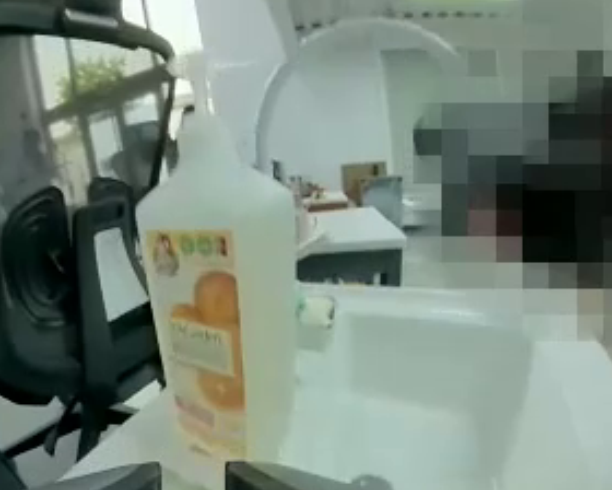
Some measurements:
1. Okay, the point at <44, 97> versus the orange-labelled white plastic bottle at <206, 305>: which one's closer to the camera? Tell me briefly.
The orange-labelled white plastic bottle at <206, 305>.
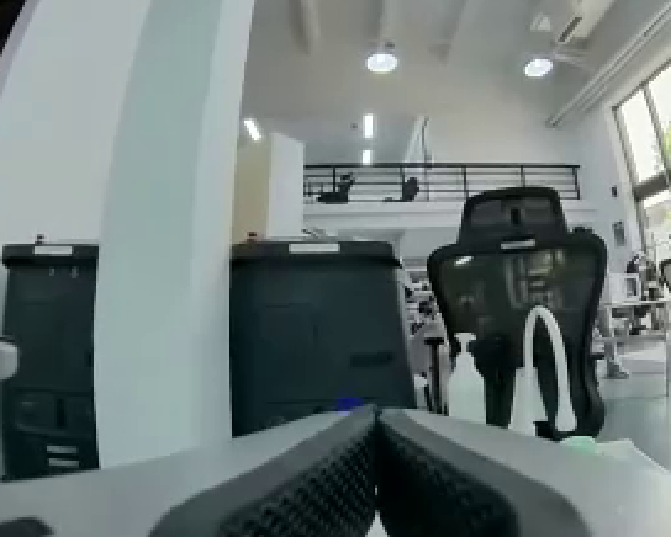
2. Okay, the faucet at <563, 397> versus the point at <516, 245>: which one's closer to the camera? Tell me briefly.
The faucet at <563, 397>.
